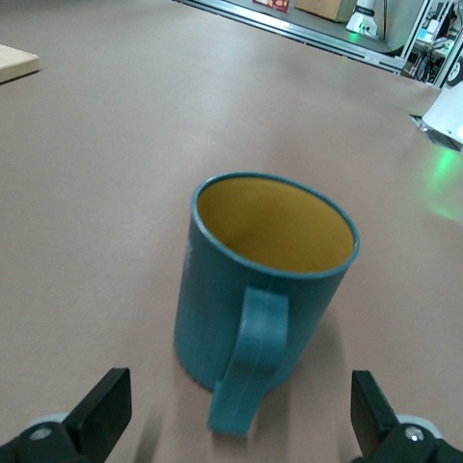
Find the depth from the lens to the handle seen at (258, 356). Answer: 13.2 centimeters
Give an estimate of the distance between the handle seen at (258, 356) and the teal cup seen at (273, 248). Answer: 9.6 centimeters
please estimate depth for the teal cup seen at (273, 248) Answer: 22.1 centimeters
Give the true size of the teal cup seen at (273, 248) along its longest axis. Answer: 11.6 centimeters
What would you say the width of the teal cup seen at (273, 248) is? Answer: 6.8 centimeters
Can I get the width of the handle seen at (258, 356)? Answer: 1.6 centimeters
